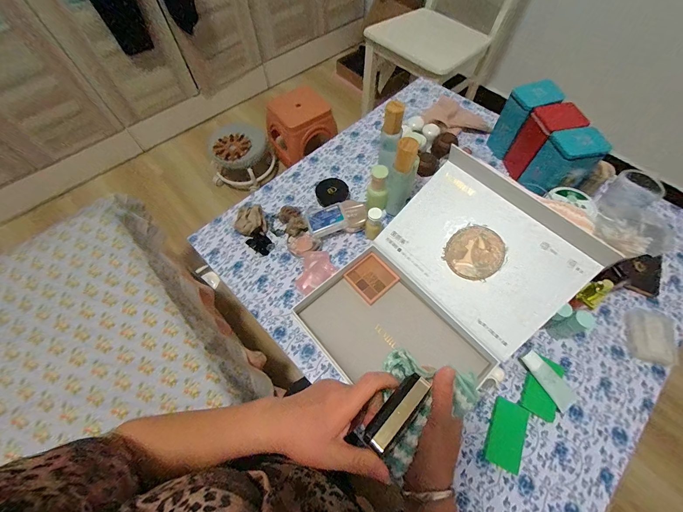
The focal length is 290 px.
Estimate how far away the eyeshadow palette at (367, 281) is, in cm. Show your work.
Edge pixels: (356, 262), (385, 292)
Real size ≈ 7.7 cm
Size in pixels = √((385 - 356)² + (292 - 262)²) = 42 px
Depth = focal length · real size / size in pixels = 290 · 7.7 / 42 = 53.2 cm
